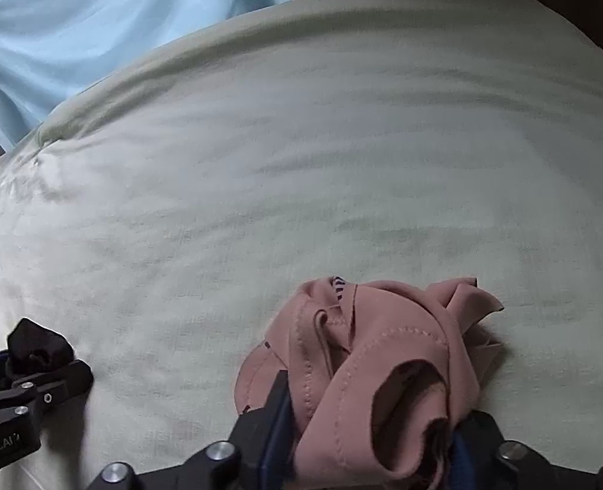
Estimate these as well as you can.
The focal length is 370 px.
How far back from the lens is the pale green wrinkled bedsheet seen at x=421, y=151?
approx. 0.19m
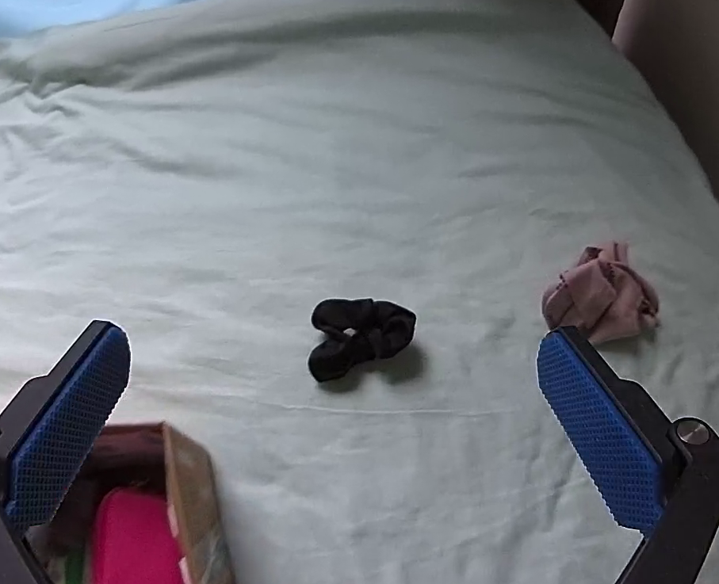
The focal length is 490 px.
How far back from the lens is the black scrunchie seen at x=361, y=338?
approx. 0.37m
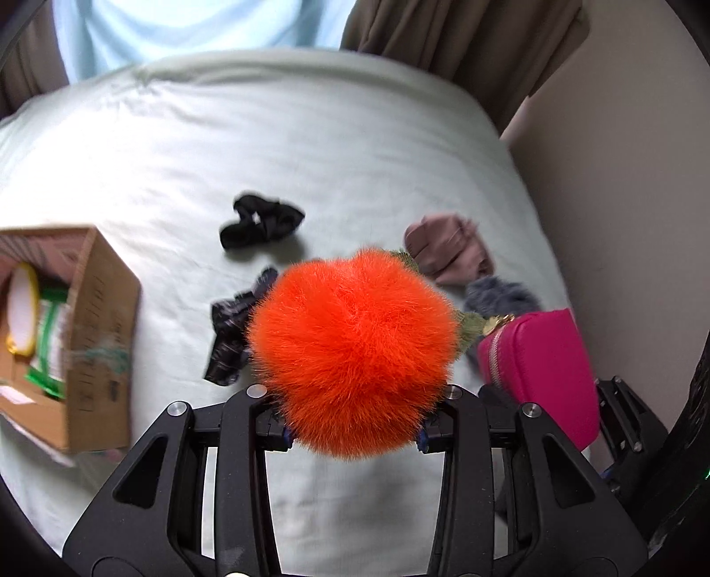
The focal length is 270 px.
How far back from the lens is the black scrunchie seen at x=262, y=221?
approx. 0.25m
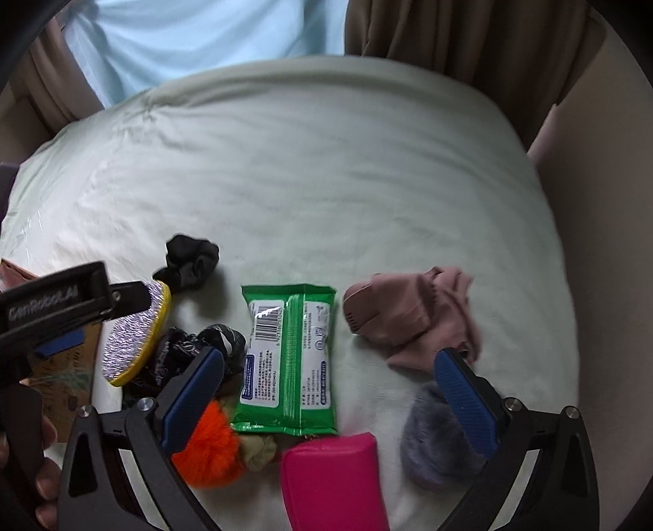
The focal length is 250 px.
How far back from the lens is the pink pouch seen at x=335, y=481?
approx. 0.11m
